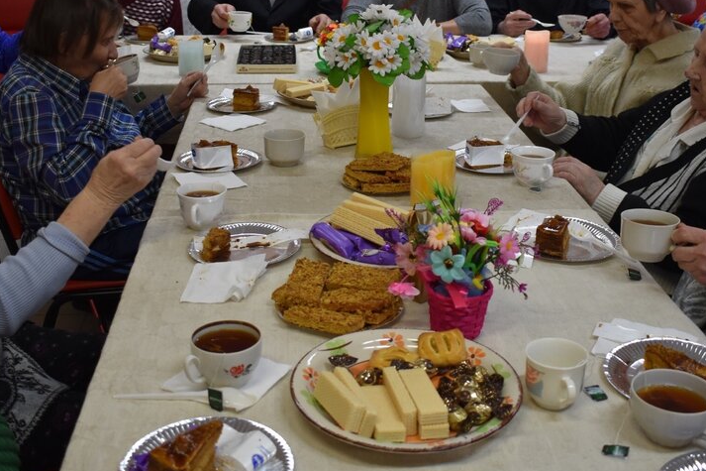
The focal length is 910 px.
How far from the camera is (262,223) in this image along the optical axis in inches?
76.8

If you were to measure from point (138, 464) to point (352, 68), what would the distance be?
1.34m

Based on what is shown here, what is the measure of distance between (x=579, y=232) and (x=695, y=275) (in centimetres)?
40

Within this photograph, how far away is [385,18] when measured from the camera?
2266 millimetres

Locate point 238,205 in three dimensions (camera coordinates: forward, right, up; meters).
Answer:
(2.08, -0.26, 0.07)

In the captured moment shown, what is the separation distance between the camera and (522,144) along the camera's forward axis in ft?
8.62

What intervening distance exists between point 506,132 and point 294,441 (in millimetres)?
1707

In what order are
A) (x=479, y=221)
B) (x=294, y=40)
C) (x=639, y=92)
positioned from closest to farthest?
(x=479, y=221)
(x=639, y=92)
(x=294, y=40)

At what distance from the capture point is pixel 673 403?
128 centimetres

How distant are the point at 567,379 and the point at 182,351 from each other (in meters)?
0.59

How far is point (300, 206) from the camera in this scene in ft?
6.84

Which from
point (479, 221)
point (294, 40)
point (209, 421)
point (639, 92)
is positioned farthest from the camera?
point (294, 40)

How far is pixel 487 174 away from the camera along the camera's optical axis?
233 cm

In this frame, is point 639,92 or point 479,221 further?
point 639,92

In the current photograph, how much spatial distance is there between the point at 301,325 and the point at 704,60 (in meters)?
1.33

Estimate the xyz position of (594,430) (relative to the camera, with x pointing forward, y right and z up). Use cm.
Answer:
(126, 33, -27)

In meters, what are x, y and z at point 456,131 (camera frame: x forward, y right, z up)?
(2.75, 0.32, 0.32)

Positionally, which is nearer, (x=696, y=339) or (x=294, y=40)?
(x=696, y=339)

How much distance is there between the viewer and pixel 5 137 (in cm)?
223

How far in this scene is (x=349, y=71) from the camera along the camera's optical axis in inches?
89.8

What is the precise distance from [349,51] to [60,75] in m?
0.74

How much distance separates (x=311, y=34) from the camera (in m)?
4.27
